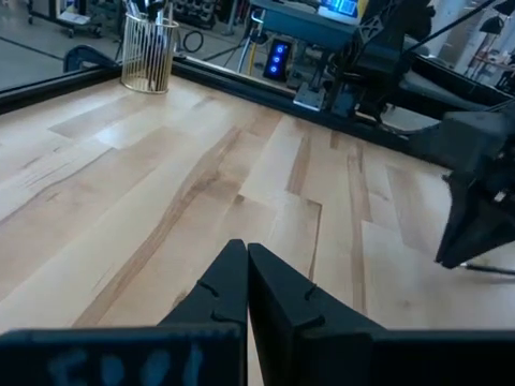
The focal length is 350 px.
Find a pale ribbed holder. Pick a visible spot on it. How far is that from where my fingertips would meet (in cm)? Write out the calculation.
Where the fingertips would meet: pixel (251, 257), depth ≈ 11.0 cm
Pale ribbed holder: pixel (149, 36), depth ≈ 50.8 cm
Ahead = object depth - fingertip depth = 50.8 - 11.0 = 39.8 cm
Right of the fingertips ≈ -11.2 cm
Down from the fingertips ≈ -25.3 cm
Total distance = sqrt(ahead^2 + right^2 + down^2) = sqrt(39.8^2 + (-11.2)^2 + (-25.3)^2) = 48.5 cm
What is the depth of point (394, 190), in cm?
45.8
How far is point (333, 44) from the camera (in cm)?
82.7
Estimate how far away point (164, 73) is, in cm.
54.7
